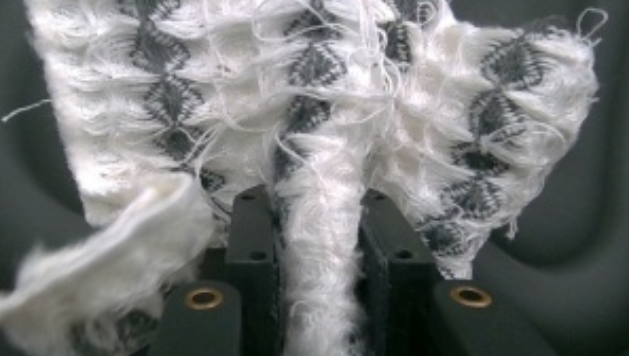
the depth at the white-and-grey woven cloth at pixel (299, 73)?
Answer: 10.0 cm
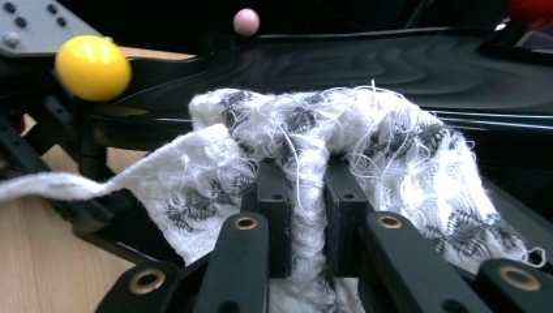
the depth at the cloth at pixel (364, 142)?
Answer: 9.5 cm
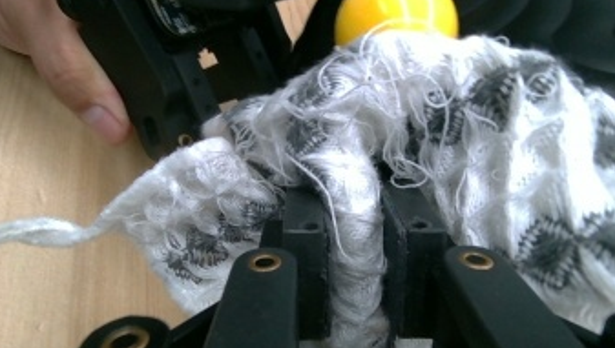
the depth at the cloth at pixel (497, 133)?
Answer: 8.8 cm
